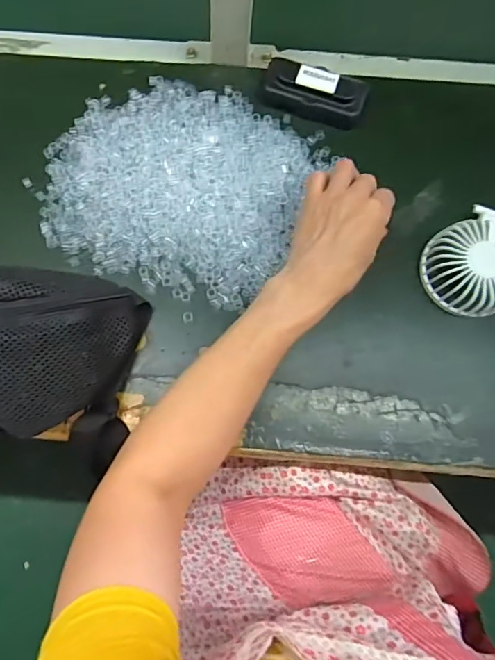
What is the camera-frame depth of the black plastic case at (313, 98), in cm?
50.1
